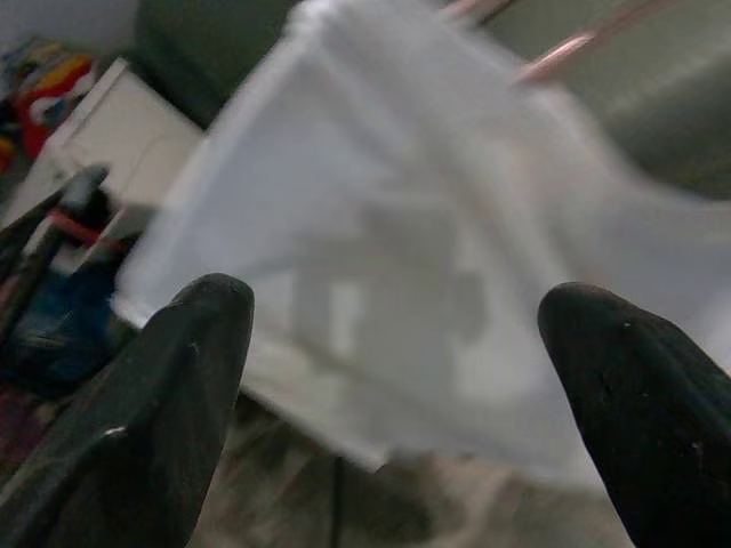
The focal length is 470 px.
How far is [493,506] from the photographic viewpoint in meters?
0.880

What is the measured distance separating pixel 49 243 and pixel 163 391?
533 millimetres

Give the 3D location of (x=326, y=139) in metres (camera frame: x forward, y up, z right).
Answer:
(0.195, 0.057, -0.019)

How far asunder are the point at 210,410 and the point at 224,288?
25 millimetres

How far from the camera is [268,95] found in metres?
0.178

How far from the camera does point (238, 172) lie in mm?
196

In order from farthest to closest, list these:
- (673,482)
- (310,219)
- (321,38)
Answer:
(310,219)
(321,38)
(673,482)

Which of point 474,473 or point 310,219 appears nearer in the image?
point 310,219

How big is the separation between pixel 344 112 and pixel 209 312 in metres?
0.132

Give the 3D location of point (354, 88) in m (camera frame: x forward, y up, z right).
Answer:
(0.181, 0.073, -0.006)

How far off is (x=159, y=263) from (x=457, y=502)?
2.911 ft

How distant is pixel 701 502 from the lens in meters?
0.059

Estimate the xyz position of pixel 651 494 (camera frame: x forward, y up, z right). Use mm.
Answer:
(67, -32, 41)

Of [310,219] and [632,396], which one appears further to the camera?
[310,219]

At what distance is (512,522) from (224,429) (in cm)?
92.4

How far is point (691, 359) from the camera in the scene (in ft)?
0.214

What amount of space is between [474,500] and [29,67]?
1515mm

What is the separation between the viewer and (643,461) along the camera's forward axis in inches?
2.72

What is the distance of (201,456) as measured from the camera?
0.072 metres

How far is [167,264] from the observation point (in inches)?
8.38

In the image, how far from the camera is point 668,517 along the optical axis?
6.4cm

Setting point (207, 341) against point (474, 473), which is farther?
point (474, 473)

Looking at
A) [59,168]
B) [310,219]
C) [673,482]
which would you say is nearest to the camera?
[673,482]
